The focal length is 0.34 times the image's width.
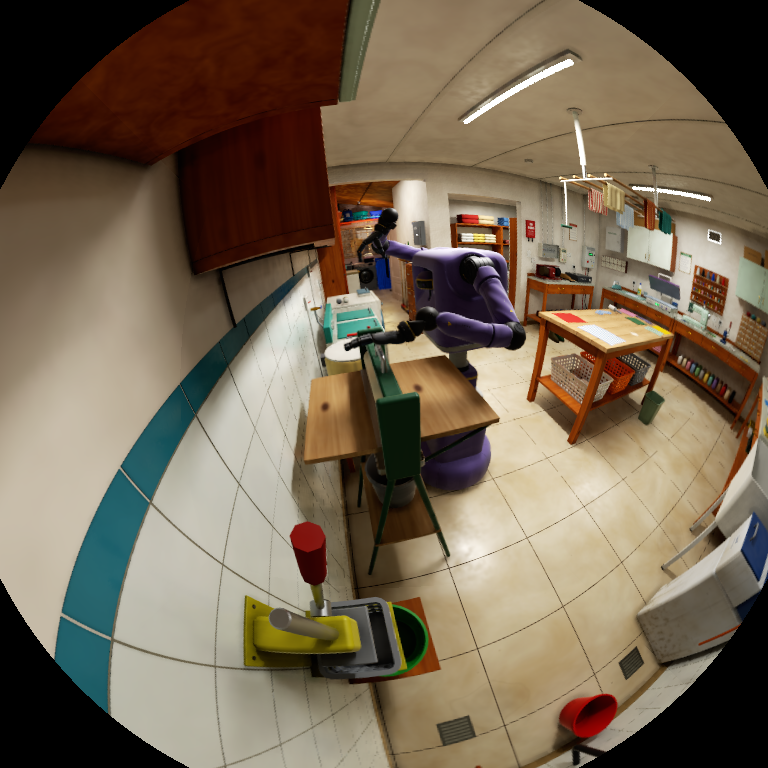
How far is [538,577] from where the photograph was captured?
0.949 m

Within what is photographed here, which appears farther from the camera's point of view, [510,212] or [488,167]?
[510,212]

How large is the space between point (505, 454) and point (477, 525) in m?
0.648

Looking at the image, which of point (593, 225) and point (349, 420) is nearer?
point (349, 420)

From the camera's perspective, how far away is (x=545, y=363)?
2.831 metres

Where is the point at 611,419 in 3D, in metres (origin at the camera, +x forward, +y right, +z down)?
(1.824, 2.215, 0.346)

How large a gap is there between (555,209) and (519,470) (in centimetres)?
420.6

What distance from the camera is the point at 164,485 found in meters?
0.197

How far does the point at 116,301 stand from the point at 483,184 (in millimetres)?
4079

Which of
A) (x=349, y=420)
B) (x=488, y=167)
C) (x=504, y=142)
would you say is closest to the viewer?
(x=349, y=420)

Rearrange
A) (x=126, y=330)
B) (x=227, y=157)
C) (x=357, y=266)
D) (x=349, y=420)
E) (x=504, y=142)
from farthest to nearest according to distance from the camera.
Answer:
(x=357, y=266) → (x=504, y=142) → (x=349, y=420) → (x=227, y=157) → (x=126, y=330)

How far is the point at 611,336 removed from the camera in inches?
53.80

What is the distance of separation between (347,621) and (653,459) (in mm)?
2631

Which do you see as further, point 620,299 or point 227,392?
point 620,299

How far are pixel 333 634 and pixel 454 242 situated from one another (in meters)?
5.573

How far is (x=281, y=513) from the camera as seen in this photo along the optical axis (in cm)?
52.5

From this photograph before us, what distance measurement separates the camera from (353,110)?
108.7cm

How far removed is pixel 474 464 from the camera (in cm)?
150.7

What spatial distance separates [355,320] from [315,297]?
0.419m

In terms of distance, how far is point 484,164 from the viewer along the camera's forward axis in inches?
94.11

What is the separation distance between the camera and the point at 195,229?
0.276 meters

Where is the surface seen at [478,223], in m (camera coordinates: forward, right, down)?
(4.353, 1.930, -3.277)

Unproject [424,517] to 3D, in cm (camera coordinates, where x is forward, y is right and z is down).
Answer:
(100.1, 17.3, 57.1)
